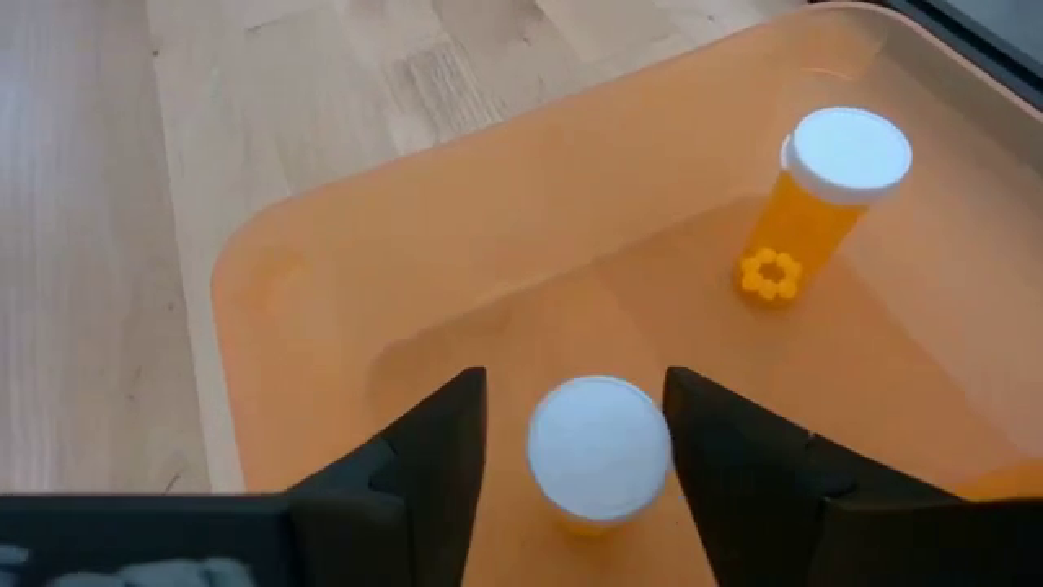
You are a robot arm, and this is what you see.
Would moving the white cap seen at column 598, row 434 a bit to the right, as the camera sees it, bring it sideways closer to the small orange translucent pill bottle seen at column 844, row 157?
yes
The gripper is over the white cap seen at column 598, row 434 and must go to the small orange translucent pill bottle seen at column 844, row 157. Which way across the image should it move, right or left?
right
Trimming the image upward from its lower edge, which of the small orange translucent pill bottle seen at column 844, row 157 or the white cap seen at column 598, row 434 is the first to be trimmed off?
the white cap
Treated as a south-up map, would the white cap seen at column 598, row 434 lie to the south of the small orange translucent pill bottle seen at column 844, row 157?
no
